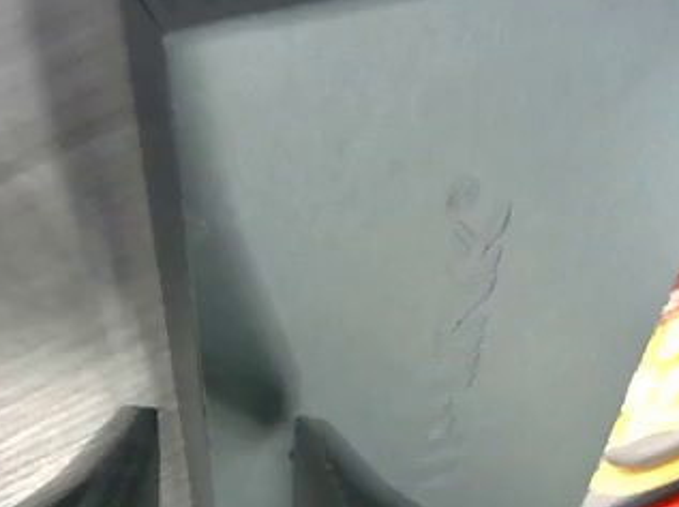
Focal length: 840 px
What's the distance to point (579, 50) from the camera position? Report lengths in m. Depth: 0.125 m.
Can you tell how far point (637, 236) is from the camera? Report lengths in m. Maybe 0.159 m.
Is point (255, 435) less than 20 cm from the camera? Yes.
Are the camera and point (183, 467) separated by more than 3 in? Yes.
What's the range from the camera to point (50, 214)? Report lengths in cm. I'd estimate 13.4 cm.
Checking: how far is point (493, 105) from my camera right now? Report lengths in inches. Roughly 4.9 in from the viewpoint.
